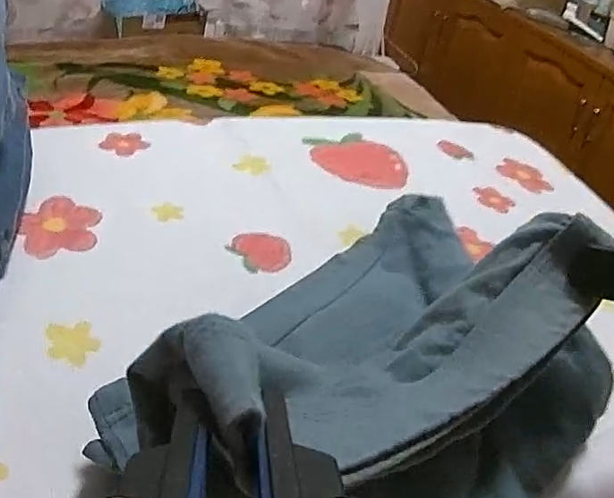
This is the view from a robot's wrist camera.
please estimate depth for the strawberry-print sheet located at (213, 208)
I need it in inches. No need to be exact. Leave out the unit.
13
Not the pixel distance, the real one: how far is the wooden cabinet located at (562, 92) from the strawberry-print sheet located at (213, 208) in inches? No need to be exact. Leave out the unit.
58
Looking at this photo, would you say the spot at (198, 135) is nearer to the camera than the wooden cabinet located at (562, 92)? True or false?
true
